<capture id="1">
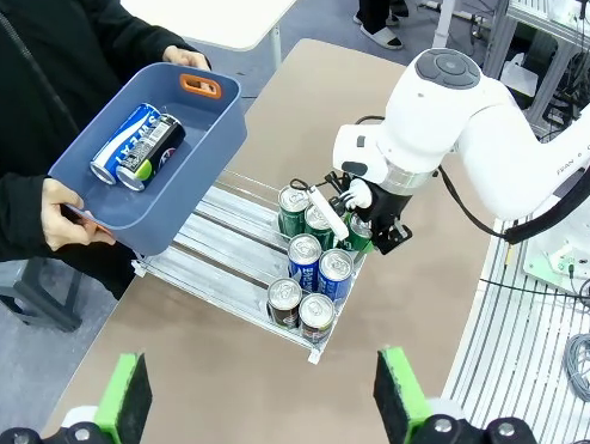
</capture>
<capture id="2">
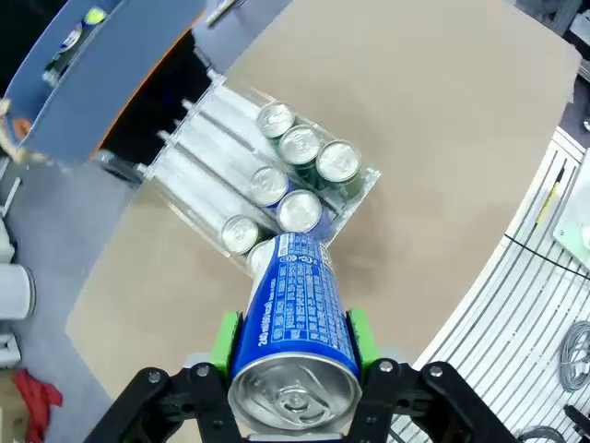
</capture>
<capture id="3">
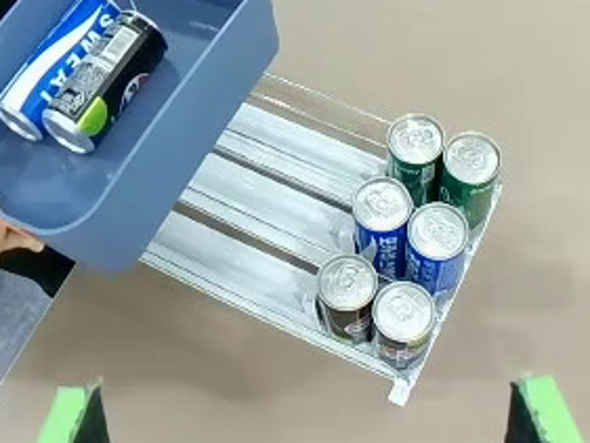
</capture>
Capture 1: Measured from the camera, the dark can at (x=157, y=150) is fifty-eight centimetres away.
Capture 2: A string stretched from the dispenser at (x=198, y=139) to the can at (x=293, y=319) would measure fifty-five centimetres.
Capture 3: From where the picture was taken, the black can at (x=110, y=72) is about sixty centimetres away.
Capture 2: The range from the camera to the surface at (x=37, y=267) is one hundred eighty-three centimetres.
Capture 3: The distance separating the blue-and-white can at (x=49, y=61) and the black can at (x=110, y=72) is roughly six centimetres.
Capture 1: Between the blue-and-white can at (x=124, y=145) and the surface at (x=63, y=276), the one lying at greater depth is the surface at (x=63, y=276).
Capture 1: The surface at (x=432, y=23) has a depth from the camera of two hundred fifty-six centimetres.
